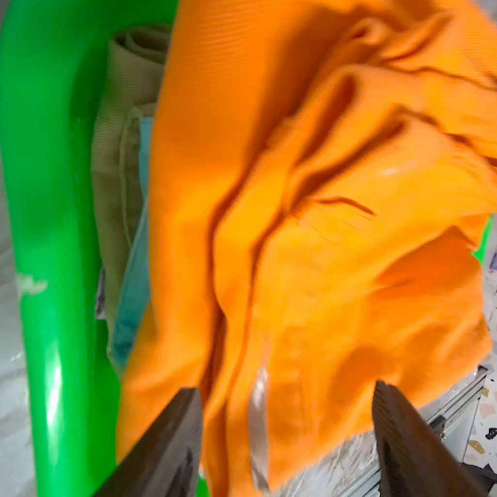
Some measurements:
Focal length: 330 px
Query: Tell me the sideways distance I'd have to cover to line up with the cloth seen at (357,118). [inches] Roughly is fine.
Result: right 1 inch
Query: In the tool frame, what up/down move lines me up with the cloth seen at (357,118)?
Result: up 6.5 centimetres
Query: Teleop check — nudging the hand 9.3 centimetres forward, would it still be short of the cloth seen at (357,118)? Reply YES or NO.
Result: NO
